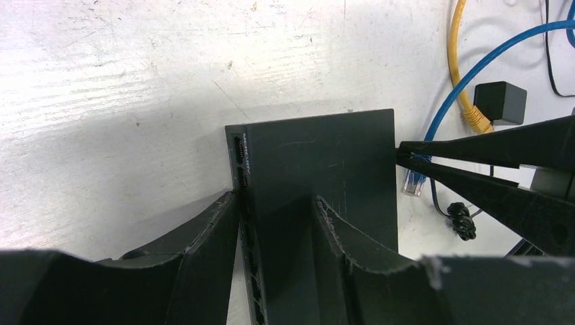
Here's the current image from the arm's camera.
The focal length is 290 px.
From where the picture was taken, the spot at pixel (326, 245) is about eight centimetres away.
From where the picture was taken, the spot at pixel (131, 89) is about twelve centimetres away.
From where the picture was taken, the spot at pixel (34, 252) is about three centimetres away.
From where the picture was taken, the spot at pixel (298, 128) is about fourteen centimetres away.
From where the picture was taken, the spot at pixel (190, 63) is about fourteen centimetres away.
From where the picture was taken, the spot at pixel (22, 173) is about eleven centimetres away.
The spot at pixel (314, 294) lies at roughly sixteen centimetres from the camera.
